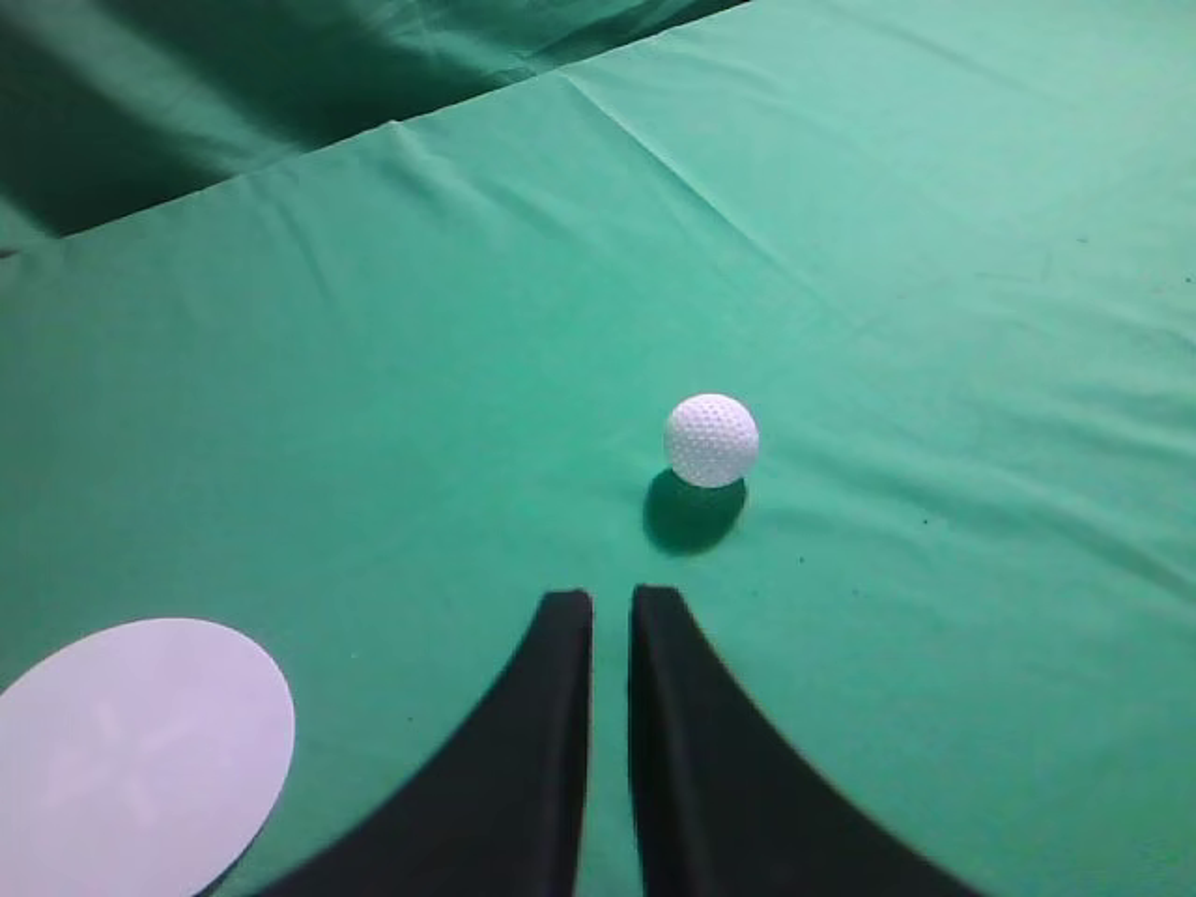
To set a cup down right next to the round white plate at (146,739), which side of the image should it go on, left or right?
Left.
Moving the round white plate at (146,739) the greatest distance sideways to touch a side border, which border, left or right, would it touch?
Right.
